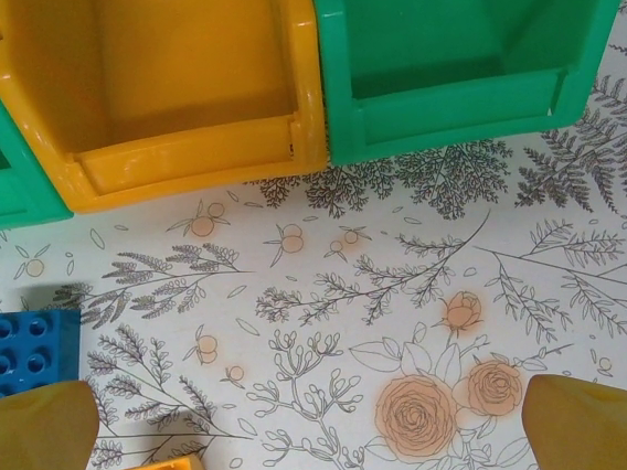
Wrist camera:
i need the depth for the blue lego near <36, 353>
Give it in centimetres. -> 18.9 cm
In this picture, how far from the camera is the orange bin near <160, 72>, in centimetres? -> 23.5 cm
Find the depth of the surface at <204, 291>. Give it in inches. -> 8.6 in
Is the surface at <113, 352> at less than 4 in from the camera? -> nope
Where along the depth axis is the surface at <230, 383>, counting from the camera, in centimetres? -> 21.0 cm
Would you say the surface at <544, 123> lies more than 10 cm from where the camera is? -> yep
